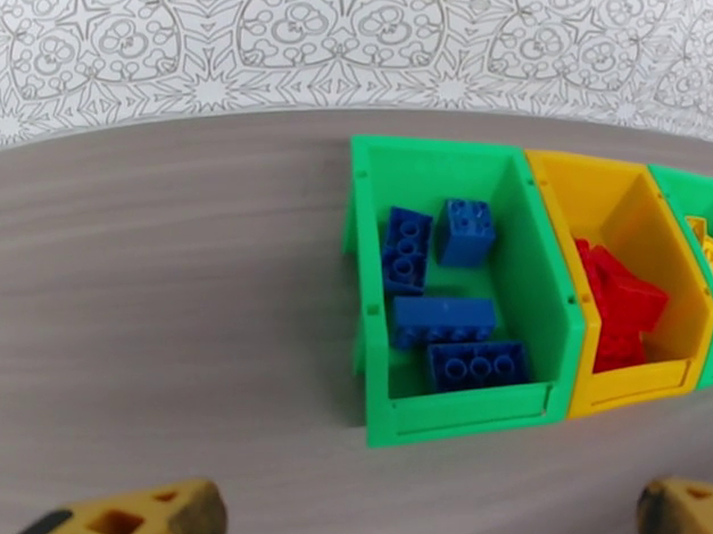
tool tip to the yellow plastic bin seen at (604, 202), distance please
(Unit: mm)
344mm.
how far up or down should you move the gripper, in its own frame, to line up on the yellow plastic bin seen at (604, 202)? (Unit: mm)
Down 28mm.
